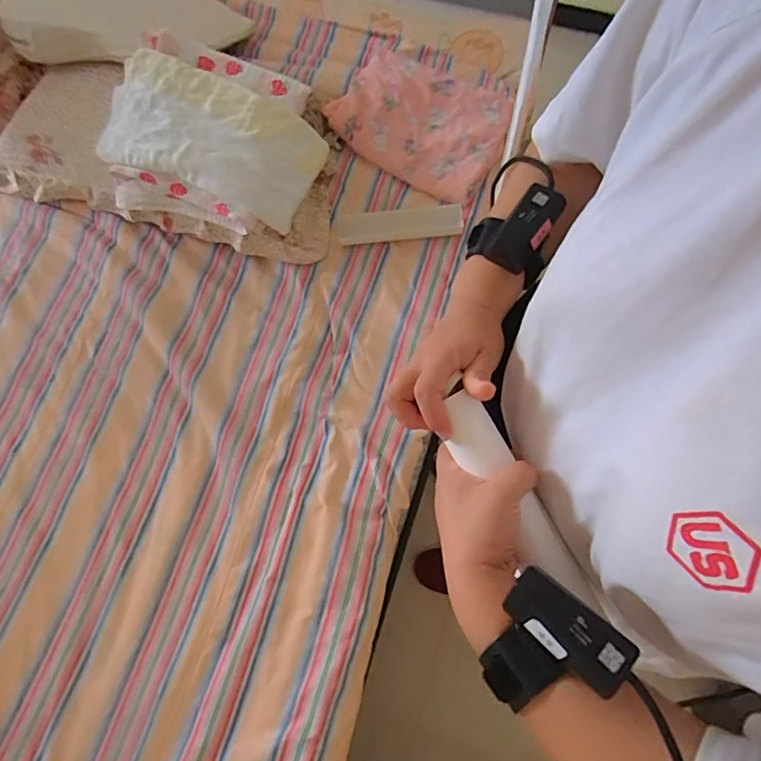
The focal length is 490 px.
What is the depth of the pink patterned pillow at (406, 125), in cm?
104.1
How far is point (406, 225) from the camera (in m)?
0.983
